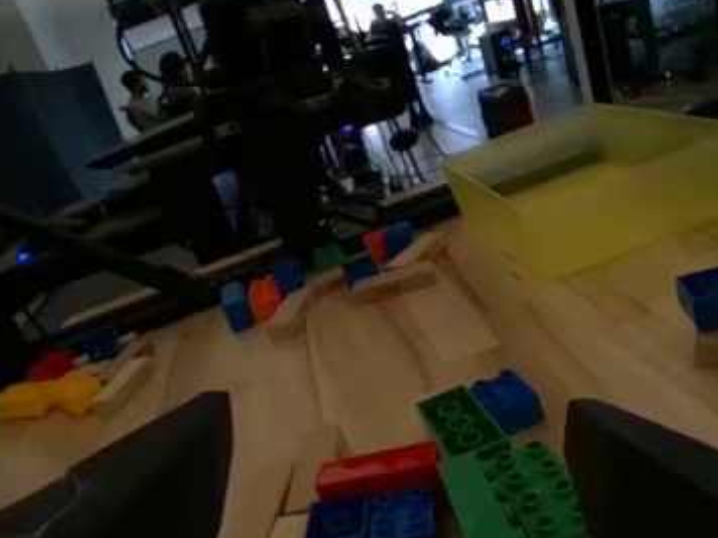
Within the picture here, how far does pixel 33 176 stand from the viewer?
4355 millimetres

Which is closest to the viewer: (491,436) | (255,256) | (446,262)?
(491,436)

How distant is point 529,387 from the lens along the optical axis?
36.9cm

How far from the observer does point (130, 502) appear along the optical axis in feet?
0.219

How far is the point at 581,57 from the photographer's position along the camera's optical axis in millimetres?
3458

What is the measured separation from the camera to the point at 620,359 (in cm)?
40.1

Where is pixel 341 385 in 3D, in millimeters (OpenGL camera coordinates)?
(-13, -86, -480)

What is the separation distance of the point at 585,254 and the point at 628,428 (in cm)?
45.3

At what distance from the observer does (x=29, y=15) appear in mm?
4428

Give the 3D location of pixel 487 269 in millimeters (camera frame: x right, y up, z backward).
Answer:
(113, -1, -585)

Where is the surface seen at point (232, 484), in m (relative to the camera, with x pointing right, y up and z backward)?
(-0.081, -0.138, -0.412)

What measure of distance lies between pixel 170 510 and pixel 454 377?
0.378 metres

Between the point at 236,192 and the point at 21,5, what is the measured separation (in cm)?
411.6

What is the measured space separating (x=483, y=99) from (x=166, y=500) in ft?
12.233

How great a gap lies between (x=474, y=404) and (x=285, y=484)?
117 millimetres

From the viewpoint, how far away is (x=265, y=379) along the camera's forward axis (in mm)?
531

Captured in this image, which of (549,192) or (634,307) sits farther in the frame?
(549,192)

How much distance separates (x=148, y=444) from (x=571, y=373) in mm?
361

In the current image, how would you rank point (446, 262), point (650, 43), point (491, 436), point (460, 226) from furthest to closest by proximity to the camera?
point (650, 43), point (460, 226), point (446, 262), point (491, 436)

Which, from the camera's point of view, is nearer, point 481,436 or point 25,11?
point 481,436

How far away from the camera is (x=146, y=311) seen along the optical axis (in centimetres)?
74.7

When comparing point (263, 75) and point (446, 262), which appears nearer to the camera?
point (263, 75)

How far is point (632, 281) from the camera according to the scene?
48.2 cm
